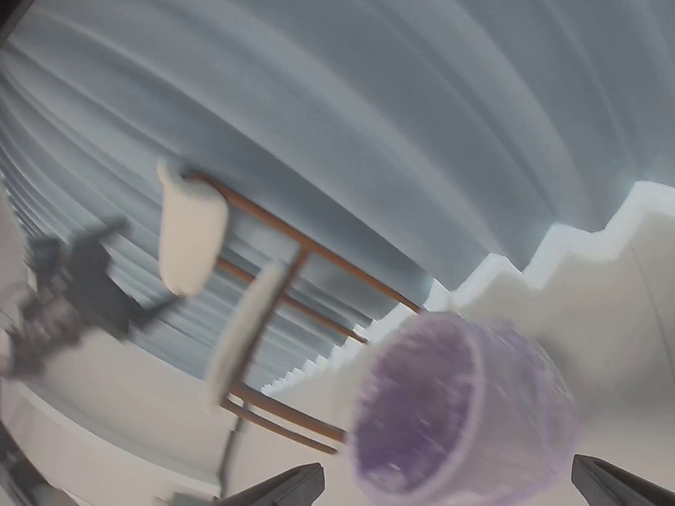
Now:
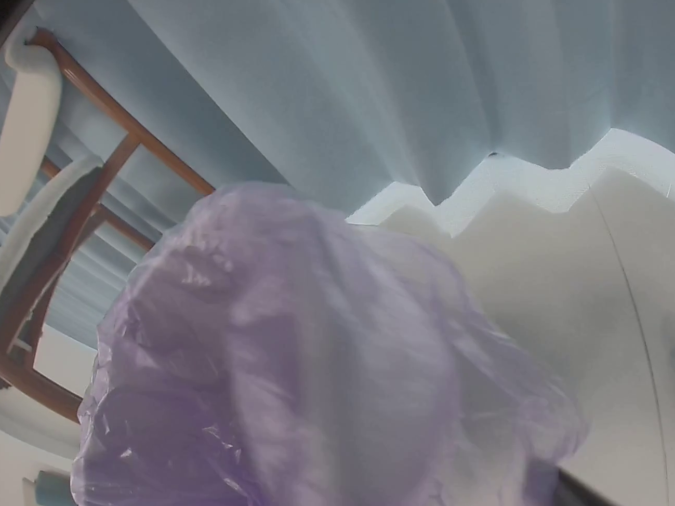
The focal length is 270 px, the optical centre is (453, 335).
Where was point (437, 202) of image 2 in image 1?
[522, 268]
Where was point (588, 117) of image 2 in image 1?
[610, 189]
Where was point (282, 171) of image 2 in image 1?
[417, 262]
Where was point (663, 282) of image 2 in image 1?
out of view
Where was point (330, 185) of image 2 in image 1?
[449, 265]
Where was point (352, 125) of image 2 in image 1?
[456, 224]
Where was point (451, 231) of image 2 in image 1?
[537, 285]
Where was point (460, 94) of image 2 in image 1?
[522, 195]
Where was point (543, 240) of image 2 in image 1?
[596, 283]
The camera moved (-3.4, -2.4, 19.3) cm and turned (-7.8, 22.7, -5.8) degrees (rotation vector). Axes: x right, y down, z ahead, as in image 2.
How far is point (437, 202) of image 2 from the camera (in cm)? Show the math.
In image 1: (522, 268)
Lens distortion: too large to triangulate
Depth by eye ≈ 36.2 cm
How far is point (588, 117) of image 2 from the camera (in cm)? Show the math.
In image 1: (610, 189)
Lens distortion: too large to triangulate
Depth by eye ≈ 26.7 cm
